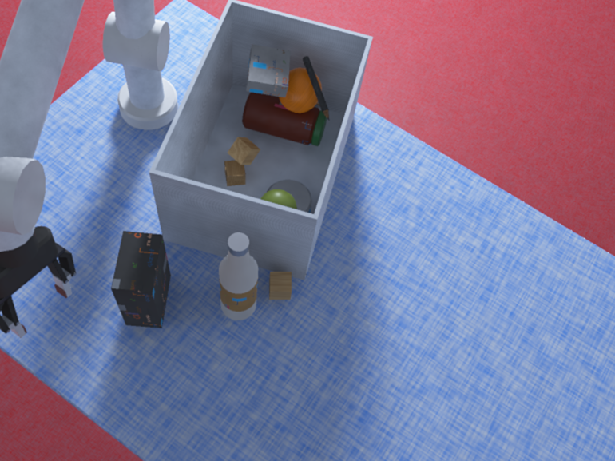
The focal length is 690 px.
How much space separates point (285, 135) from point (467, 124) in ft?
4.012

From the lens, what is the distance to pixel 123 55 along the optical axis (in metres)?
1.162

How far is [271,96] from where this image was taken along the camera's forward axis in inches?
51.09

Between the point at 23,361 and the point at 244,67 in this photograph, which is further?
the point at 244,67

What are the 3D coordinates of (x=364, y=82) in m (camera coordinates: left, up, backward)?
(-0.199, 0.515, -2.398)

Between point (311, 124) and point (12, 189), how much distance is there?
65.3 centimetres

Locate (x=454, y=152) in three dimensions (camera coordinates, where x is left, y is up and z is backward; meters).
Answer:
(-0.489, 0.261, -2.291)

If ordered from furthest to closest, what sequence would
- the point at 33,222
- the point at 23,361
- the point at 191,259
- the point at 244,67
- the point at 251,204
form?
the point at 244,67 > the point at 191,259 > the point at 23,361 > the point at 251,204 > the point at 33,222

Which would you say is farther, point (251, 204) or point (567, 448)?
point (567, 448)

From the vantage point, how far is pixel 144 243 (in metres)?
1.040

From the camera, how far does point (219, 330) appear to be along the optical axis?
114.6 cm

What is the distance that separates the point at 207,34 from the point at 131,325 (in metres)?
0.655

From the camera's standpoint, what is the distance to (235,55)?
1316 millimetres

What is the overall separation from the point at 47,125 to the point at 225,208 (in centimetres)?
47.5

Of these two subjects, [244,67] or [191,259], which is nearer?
[191,259]

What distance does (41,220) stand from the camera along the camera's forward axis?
1212mm

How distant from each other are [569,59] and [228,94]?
165.6 centimetres

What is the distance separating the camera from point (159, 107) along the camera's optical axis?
51.46 inches

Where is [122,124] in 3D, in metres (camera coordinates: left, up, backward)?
(0.356, 0.204, -1.324)

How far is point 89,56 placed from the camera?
2.345m

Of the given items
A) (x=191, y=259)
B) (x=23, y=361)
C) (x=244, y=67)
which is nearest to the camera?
(x=23, y=361)

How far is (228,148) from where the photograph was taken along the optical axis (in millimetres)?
1316

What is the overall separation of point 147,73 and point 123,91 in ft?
0.404
